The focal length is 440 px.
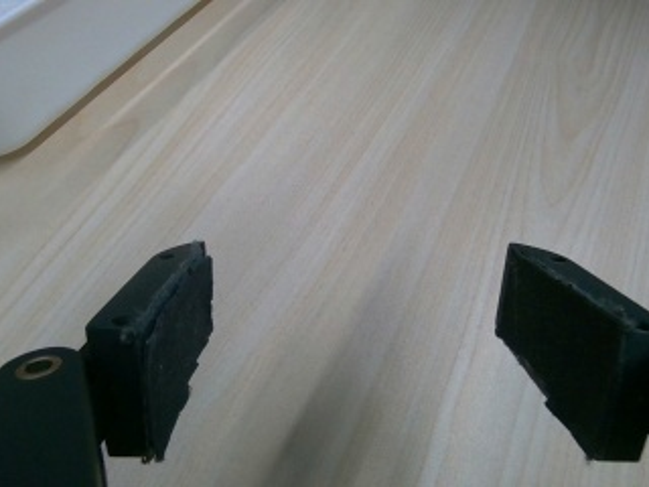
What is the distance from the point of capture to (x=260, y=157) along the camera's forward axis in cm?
18.0

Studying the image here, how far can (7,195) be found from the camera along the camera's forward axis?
158 mm

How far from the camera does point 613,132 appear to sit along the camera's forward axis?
21.1cm

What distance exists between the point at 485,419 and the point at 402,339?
35 mm

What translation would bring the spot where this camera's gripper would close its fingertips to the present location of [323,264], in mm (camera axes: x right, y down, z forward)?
(-8, 0, 46)

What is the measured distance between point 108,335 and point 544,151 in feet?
0.647

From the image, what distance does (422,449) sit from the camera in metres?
0.134

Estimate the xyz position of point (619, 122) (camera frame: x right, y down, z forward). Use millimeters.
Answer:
(144, -59, 216)

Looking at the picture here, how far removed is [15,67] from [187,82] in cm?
6.9

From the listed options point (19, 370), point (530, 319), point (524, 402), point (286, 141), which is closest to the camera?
point (19, 370)

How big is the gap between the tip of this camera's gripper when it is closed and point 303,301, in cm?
4.3

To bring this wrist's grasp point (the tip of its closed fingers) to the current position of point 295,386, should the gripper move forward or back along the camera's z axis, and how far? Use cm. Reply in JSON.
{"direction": "forward", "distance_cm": 2.5}

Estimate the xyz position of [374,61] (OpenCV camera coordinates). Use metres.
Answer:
(0.024, -0.089, 0.215)

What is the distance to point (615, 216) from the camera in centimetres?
18.7

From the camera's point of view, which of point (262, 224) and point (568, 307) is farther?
point (262, 224)

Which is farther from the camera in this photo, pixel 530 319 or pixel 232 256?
pixel 232 256

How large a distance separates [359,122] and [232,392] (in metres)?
0.124

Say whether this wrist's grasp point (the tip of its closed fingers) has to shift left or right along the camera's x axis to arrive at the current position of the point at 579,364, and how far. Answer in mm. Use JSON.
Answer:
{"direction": "right", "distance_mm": 35}

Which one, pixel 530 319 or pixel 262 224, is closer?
pixel 530 319

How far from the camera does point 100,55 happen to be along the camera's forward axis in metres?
0.170

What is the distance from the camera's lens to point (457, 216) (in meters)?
0.177

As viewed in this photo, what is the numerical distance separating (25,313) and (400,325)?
0.405ft

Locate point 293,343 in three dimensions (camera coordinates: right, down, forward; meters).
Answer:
(-0.010, 0.033, 0.145)

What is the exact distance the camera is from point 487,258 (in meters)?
0.170

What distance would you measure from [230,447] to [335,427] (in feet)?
0.105

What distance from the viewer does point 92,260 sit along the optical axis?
0.493 feet

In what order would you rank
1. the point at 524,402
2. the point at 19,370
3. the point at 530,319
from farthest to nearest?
1. the point at 524,402
2. the point at 530,319
3. the point at 19,370
